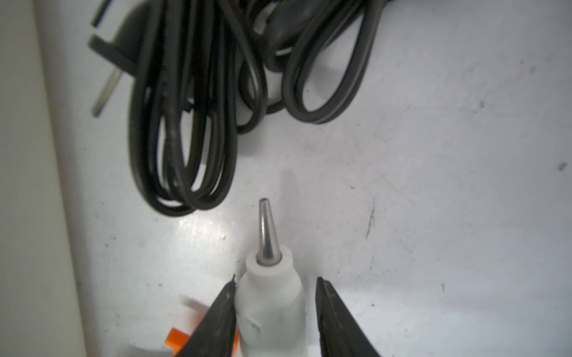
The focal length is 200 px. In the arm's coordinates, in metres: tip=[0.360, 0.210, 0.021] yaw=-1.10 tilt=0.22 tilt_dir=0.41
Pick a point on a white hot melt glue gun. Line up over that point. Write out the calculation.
White hot melt glue gun: pixel (273, 309)
Going straight down, the gripper lands at: (279, 292)
Gap right in the picture ≈ -0.003 m
Gap up in the picture ≈ 0.008 m (as if seen from straight overhead; perspective puts the point's pixel below the landing spot)
Picture right, in the arm's axes = (cos(yaw), sin(yaw)) = (cos(-1.10), sin(-1.10)) = (0.454, -0.891)
Picture up, in the arm's axes = (-sin(yaw), cos(yaw)) = (0.891, 0.454)
Move = gap right · picture right + gap up · picture up = -0.003 · (0.454, -0.891) + 0.008 · (0.891, 0.454) = (0.006, 0.006) m
Target = tip + move = (0.360, 0.210) + (0.006, 0.006) = (0.366, 0.216) m
Length of the move = √(0.006² + 0.006²) = 0.008 m
Lined up before moving (within 0.02 m)? 0.008 < 0.02, so yes
